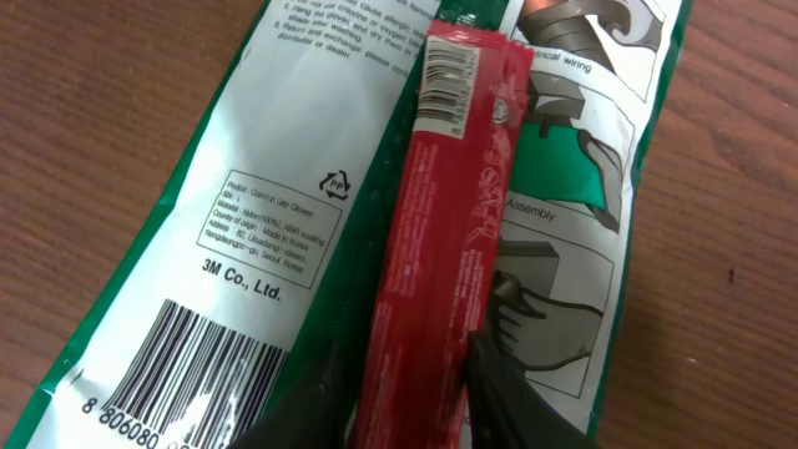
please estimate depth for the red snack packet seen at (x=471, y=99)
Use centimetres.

11.0 cm.

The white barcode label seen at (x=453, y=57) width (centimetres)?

1.5 cm.

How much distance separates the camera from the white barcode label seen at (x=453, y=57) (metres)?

0.116 m.

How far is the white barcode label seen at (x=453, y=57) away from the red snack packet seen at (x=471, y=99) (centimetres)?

1.6 cm.

